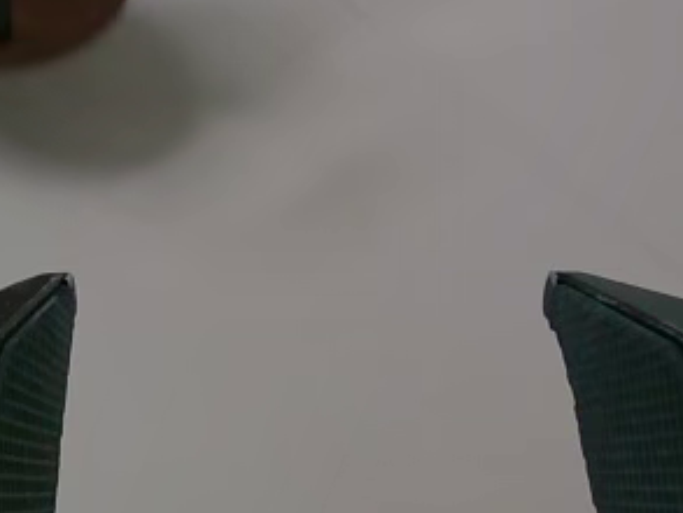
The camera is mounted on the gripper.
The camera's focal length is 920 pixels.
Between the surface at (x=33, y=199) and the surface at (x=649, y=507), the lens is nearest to the surface at (x=649, y=507).
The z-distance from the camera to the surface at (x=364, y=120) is 370 mm.
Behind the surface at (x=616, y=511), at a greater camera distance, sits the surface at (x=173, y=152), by 238 mm.
